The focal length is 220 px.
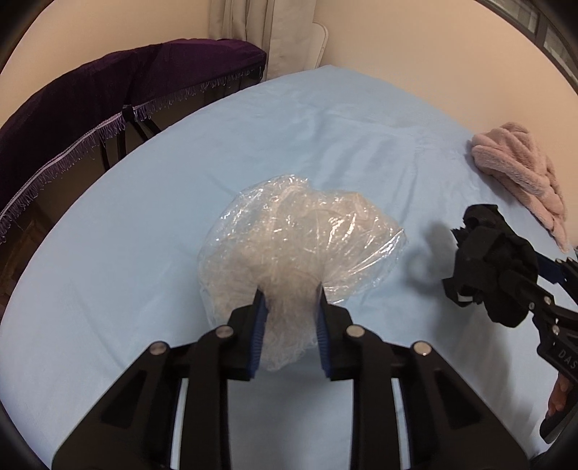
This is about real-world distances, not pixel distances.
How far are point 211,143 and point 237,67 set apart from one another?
0.43m

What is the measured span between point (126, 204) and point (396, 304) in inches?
12.03

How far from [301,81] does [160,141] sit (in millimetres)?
364

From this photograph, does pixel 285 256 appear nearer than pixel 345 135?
Yes

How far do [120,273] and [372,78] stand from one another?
0.81 metres

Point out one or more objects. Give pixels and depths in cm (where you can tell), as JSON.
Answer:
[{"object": "black bag", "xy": [495, 264]}, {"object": "light blue bed sheet", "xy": [126, 260], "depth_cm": 17.1}, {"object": "crumpled clear plastic wrap ball", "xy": [300, 231]}]

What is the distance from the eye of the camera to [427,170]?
0.961 feet

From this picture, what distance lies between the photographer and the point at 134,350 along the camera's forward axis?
130 millimetres

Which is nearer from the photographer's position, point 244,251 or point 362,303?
point 244,251

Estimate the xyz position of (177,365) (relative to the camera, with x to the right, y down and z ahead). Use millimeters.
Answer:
(-40, 46, 60)

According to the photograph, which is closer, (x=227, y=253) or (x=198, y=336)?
(x=227, y=253)

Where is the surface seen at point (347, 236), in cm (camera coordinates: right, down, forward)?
(3.2, 0.1, 12.3)

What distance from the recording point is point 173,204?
211mm

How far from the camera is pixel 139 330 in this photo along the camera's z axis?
14.0cm

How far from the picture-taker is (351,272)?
0.12 meters

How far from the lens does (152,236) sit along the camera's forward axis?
0.617 feet

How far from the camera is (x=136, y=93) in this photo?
0.32m

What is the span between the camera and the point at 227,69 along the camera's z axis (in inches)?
18.81
